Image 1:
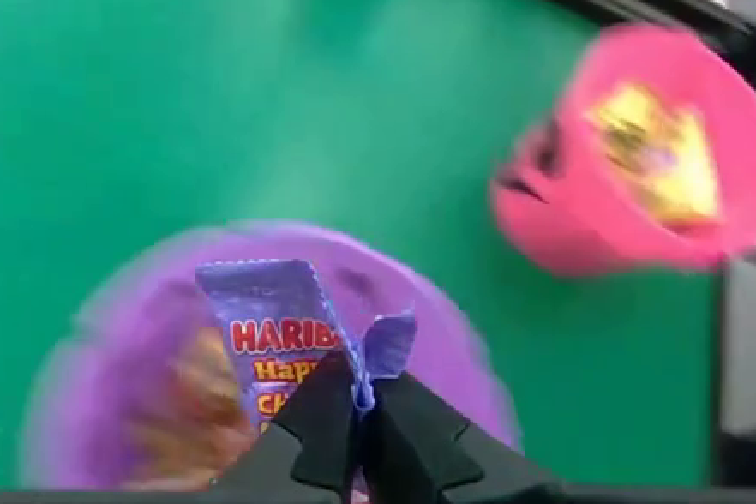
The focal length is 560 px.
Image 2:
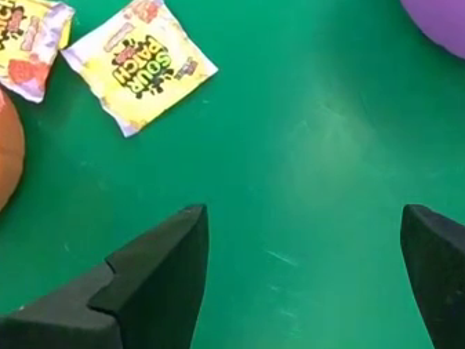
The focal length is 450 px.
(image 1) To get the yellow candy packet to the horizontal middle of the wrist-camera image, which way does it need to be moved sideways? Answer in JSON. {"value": "left"}
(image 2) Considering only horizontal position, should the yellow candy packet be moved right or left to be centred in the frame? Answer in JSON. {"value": "right"}
